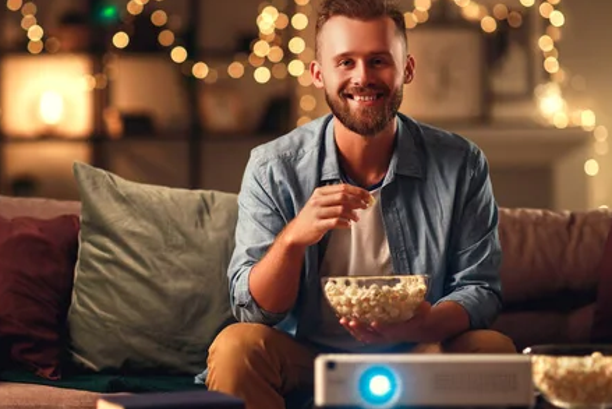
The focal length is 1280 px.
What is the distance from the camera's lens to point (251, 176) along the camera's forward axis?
2.74m

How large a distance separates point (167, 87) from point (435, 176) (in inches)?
164

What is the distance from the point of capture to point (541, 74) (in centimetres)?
672

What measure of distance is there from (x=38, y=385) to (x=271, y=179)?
679 millimetres

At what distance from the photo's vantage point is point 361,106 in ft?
8.54

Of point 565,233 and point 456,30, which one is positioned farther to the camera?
point 456,30

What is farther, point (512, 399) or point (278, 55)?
point (278, 55)

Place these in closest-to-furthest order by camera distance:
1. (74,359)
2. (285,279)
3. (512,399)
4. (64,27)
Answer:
1. (512,399)
2. (285,279)
3. (74,359)
4. (64,27)

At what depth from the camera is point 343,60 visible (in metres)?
2.59

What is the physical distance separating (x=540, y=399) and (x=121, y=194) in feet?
4.41

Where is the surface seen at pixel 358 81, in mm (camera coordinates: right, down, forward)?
(105, -244, 2563)

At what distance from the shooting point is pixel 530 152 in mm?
6545

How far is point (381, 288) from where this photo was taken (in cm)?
216

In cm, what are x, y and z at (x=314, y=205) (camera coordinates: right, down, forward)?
(1, 0, 227)

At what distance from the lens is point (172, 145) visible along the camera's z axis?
6.71 meters

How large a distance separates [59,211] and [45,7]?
11.8ft

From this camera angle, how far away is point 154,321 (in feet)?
9.87

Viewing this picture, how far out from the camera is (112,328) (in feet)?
9.85

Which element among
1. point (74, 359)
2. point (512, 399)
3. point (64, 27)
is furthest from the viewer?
point (64, 27)

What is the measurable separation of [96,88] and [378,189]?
408 centimetres

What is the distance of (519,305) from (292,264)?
1.01 meters

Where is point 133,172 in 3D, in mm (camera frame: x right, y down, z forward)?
(-906, -168, 6709)

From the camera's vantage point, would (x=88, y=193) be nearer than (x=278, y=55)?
Yes
